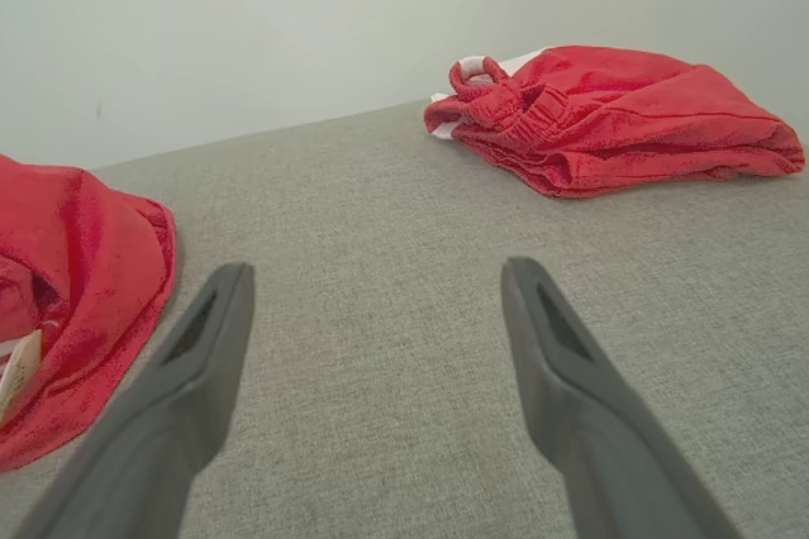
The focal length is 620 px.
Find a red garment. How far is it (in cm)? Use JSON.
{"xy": [609, 118], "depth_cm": 31.4}
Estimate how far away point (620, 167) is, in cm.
31.1
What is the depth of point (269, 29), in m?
0.594
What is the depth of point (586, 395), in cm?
8.2
